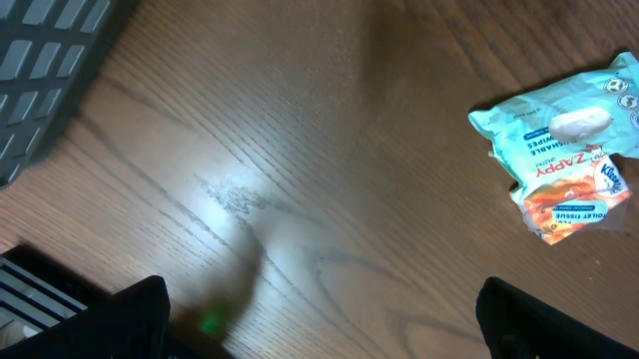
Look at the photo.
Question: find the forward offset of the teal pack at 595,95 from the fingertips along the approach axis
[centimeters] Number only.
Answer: 17.7

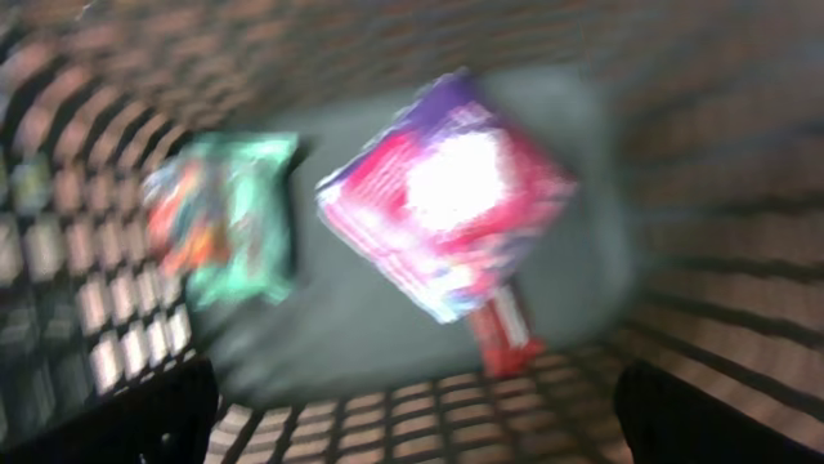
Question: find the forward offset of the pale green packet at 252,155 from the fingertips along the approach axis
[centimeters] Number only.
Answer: 22.7

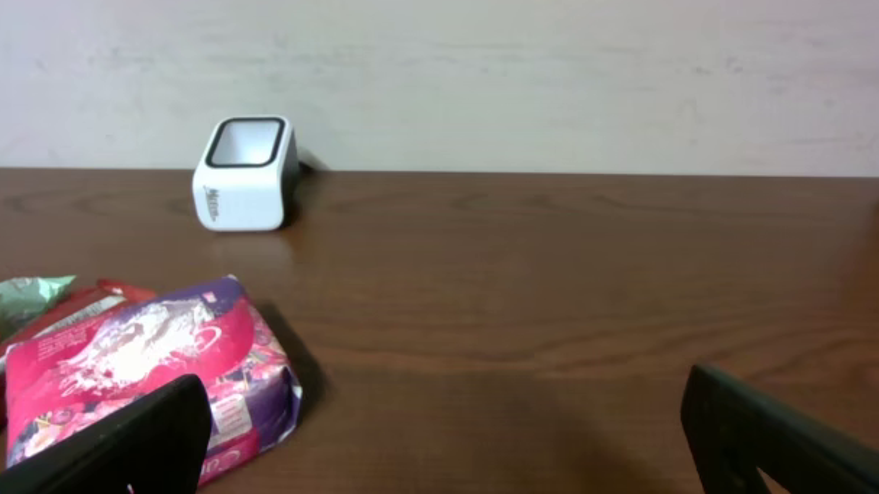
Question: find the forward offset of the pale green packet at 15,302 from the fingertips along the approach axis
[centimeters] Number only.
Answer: 20.9

